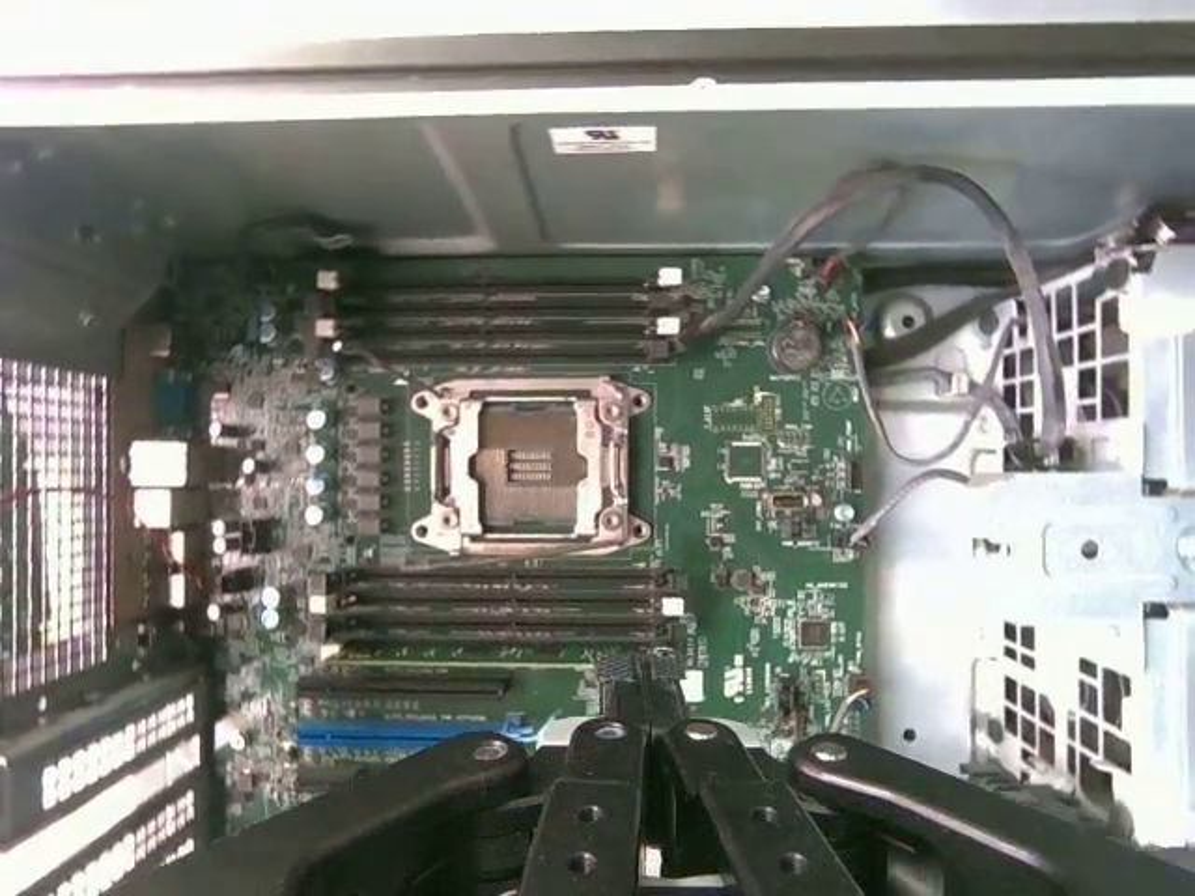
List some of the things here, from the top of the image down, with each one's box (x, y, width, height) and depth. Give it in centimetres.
black cable: [695, 164, 371, 291], 22.6 cm
green motherboard: [159, 256, 707, 575], 31.5 cm
black RAM slot: [336, 280, 340, 26], 32.0 cm
black cable: [865, 289, 151, 81], 33.0 cm
black RAM slot: [334, 295, 357, 22], 31.9 cm
black RAM slot: [338, 315, 314, 28], 31.9 cm
black cable: [848, 323, 164, 144], 32.3 cm
black RAM slot: [368, 340, 306, 26], 32.1 cm
metal CPU socket: [411, 377, 239, 179], 31.8 cm
black cable: [848, 469, 123, 78], 29.5 cm
metal drive bracket: [973, 472, 222, 151], 23.4 cm
black RAM slot: [330, 566, 353, 26], 31.4 cm
black RAM slot: [336, 582, 314, 30], 31.8 cm
black RAM slot: [329, 605, 332, 24], 31.8 cm
black RAM slot: [327, 625, 341, 23], 31.7 cm
black RAM slot: [297, 668, 216, 32], 31.5 cm
blue PCIe slot: [295, 719, 241, 30], 31.2 cm

